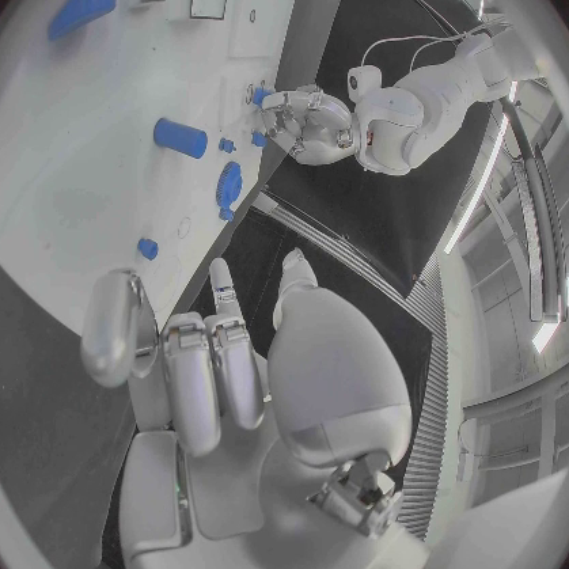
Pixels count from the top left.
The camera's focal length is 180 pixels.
**Question:** what is distance of the surface at (323,280) to the camera
[cm]
**Answer:** 89.8

**Question:** Of the surface at (321,249) and the surface at (132,428), which lies nearer to the camera?
**Answer:** surface at (132,428)

**Question:** Depth to the surface at (126,401), please. [cm]
**Answer:** 18.2

**Question:** The surface at (357,298) nearer to the lens than the surface at (394,288)? (yes/no)
**Answer:** Yes

**Question:** What's the length of the vector from the surface at (409,296) to the surface at (357,298)? [cm]
**Answer:** 55.2

**Question:** Depth to the surface at (409,296), please. [cm]
**Answer:** 113.2

